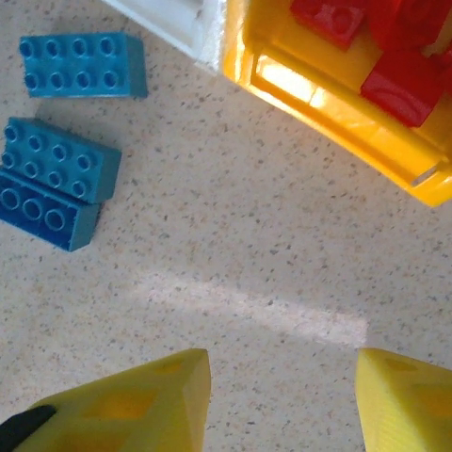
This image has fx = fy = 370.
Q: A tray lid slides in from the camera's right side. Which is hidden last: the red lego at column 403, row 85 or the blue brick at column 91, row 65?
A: the blue brick
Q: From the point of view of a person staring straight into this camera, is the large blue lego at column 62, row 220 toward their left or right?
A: right
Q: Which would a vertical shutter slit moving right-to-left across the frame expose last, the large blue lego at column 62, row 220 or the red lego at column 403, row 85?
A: the large blue lego
